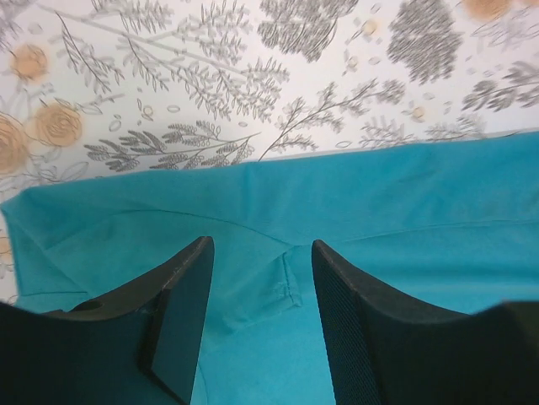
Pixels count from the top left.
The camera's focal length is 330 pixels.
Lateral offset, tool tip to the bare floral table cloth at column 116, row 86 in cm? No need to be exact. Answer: left 9 cm
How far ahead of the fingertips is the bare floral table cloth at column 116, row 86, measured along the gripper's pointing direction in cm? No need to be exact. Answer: 11 cm
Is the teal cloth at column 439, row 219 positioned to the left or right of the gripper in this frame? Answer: right
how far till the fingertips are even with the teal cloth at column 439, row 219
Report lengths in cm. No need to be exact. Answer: 8 cm
